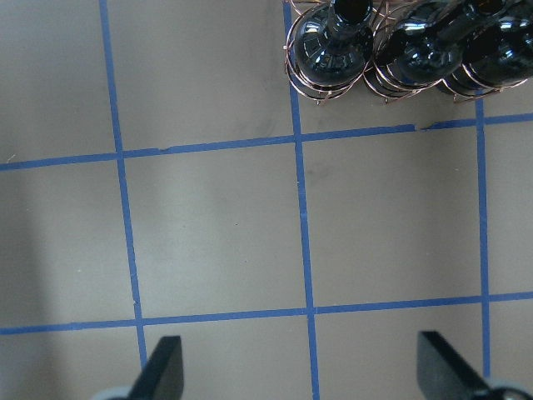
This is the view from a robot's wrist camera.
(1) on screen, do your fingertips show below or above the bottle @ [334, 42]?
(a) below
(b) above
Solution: (a)
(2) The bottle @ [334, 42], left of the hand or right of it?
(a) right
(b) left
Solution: (a)
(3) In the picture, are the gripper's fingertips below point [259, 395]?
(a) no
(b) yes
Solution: (a)
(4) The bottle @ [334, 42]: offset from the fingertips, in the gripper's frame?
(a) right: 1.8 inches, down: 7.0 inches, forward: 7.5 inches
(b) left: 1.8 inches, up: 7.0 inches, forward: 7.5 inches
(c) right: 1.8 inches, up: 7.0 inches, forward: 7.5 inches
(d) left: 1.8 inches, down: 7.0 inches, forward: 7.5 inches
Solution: (c)
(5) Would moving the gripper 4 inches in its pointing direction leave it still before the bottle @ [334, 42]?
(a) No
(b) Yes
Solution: (b)
